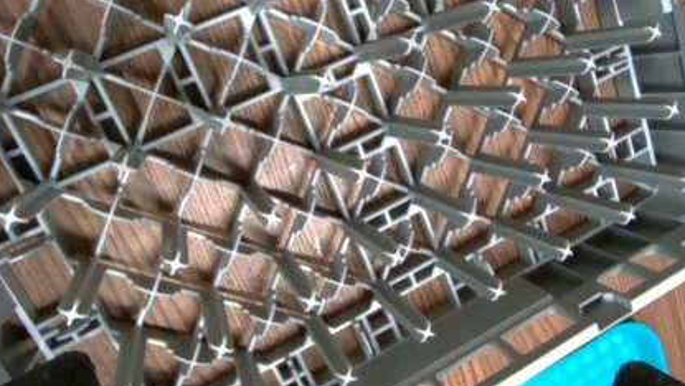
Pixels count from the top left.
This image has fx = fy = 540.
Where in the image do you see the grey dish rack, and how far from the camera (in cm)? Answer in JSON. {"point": [322, 144], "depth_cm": 36}
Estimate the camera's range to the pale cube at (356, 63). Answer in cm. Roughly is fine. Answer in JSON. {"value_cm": null}
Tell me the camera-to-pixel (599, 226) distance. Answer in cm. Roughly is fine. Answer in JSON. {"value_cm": 43}
